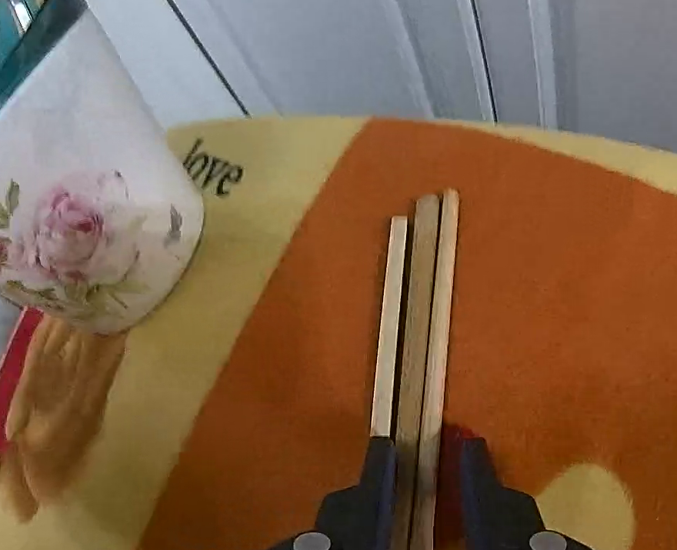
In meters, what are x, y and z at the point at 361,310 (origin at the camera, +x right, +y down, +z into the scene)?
(0.008, 0.012, 0.156)

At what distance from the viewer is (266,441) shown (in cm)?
14.6

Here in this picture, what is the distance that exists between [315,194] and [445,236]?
0.212ft

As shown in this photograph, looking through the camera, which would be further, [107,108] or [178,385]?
[178,385]

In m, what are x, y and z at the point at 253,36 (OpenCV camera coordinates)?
(-0.132, -0.342, 0.613)

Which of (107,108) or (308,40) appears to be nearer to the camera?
(107,108)

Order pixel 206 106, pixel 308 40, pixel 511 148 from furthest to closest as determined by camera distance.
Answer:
pixel 206 106
pixel 308 40
pixel 511 148

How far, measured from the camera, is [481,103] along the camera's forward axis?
52.5 centimetres

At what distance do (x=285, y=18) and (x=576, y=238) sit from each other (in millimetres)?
547

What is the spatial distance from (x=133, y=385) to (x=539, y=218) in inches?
6.74

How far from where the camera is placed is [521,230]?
148mm

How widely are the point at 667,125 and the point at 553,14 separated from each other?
16.7cm

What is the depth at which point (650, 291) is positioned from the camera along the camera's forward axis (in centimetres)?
12.0

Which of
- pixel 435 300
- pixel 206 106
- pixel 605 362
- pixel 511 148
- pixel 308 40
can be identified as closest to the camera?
pixel 605 362

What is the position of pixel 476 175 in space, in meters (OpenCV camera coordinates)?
(0.049, -0.038, 0.167)

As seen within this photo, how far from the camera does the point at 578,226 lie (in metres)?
0.140

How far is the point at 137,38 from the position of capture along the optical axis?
1.931 feet

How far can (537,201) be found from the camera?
0.495 ft

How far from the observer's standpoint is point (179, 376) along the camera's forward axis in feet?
0.575

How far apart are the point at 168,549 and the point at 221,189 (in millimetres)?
159

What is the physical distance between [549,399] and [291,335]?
88 millimetres

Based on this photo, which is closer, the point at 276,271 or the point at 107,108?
the point at 107,108

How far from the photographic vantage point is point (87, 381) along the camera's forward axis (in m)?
0.199
